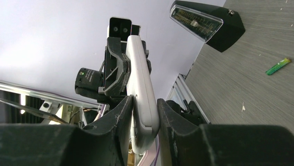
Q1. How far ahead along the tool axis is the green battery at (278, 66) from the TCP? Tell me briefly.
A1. Around 126 millimeters forward.

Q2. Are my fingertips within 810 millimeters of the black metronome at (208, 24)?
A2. yep

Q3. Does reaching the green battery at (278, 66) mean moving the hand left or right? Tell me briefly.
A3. Easy: right.

